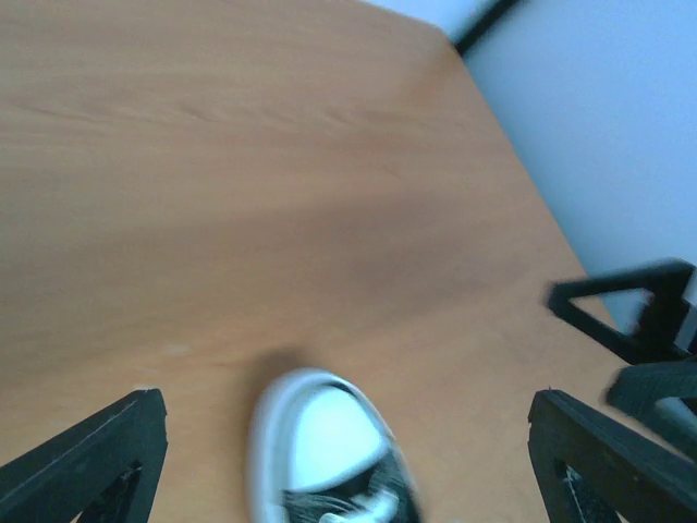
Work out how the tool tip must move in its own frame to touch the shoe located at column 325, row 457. It's 11 mm to the left, 104 mm down and 79 mm forward.
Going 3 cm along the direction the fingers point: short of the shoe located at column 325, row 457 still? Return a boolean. True
